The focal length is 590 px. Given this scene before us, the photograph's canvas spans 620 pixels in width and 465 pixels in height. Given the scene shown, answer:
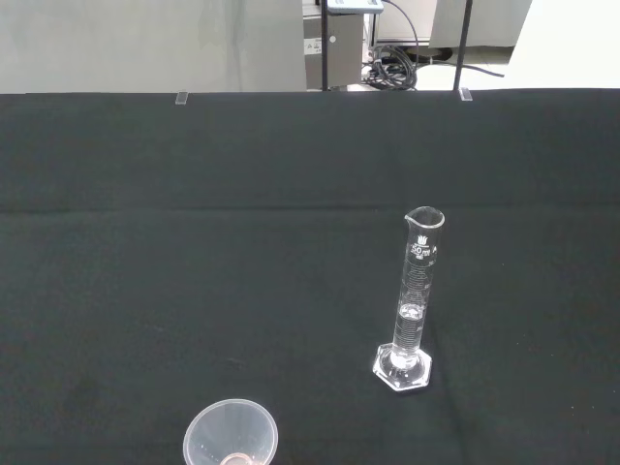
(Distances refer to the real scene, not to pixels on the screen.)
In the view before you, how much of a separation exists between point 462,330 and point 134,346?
0.350 meters

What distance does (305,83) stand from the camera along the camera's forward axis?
2186 millimetres

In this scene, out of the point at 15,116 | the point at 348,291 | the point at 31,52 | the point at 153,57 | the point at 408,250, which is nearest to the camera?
the point at 408,250

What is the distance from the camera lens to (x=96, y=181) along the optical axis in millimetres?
850

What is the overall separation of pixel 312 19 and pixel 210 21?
42.9 cm

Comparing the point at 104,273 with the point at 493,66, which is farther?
the point at 493,66

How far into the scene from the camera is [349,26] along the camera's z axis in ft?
7.441

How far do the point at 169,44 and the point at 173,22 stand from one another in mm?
68

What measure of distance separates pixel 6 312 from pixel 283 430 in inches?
13.55

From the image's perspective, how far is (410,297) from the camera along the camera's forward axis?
20.79 inches

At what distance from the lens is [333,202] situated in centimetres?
81.5

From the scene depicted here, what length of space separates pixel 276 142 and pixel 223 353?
0.416 meters

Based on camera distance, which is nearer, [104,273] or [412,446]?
[412,446]

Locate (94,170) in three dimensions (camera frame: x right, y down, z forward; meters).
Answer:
(-0.319, -0.092, 0.871)

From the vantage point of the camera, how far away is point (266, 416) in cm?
41.2

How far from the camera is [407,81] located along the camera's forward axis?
264.4 cm

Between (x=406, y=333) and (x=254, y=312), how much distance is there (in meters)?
0.187

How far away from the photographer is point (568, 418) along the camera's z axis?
1.847 ft

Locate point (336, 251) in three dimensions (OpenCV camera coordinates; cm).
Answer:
(3.0, 2.2, 73.9)

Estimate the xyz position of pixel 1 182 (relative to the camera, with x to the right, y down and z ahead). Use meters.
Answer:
(-0.441, -0.072, 0.848)

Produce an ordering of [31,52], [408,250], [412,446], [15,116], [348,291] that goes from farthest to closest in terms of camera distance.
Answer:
[31,52]
[15,116]
[348,291]
[412,446]
[408,250]

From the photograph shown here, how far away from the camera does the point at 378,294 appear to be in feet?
2.246

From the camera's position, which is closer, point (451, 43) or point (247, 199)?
point (247, 199)
